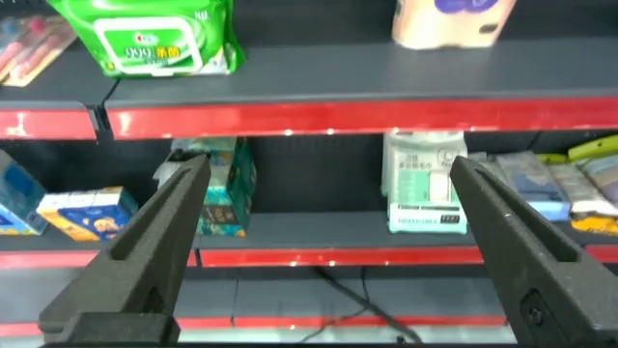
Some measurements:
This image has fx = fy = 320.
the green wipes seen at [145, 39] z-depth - 0.404 metres
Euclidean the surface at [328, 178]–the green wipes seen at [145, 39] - 0.538 metres
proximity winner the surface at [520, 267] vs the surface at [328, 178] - the surface at [520, 267]
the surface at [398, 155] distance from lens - 0.715 metres
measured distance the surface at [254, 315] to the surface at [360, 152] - 0.632 metres
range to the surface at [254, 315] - 1.030 metres
